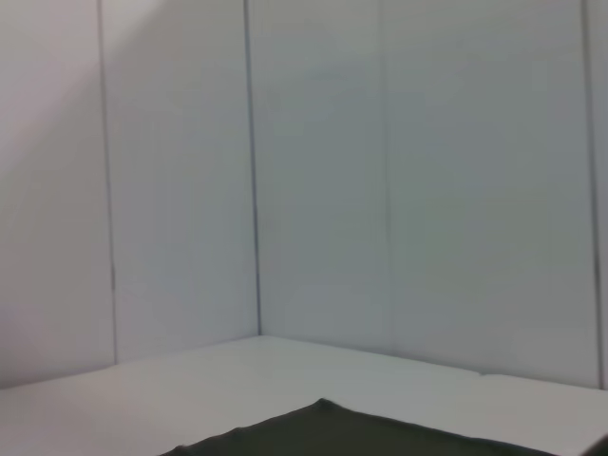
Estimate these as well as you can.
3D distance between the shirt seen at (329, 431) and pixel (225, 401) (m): 0.207
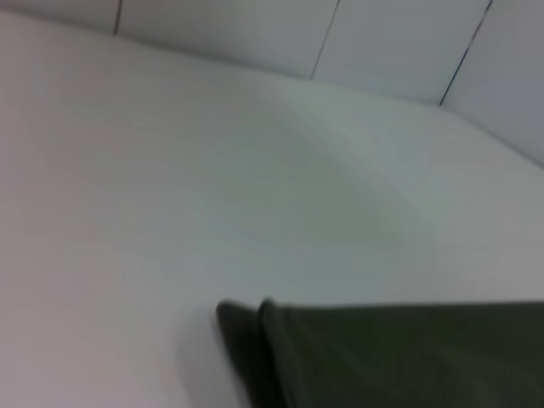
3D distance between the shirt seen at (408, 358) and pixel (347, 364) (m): 0.055
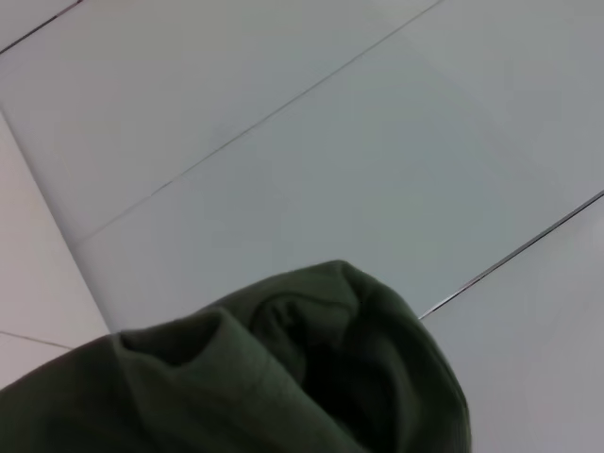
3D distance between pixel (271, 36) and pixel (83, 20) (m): 0.325
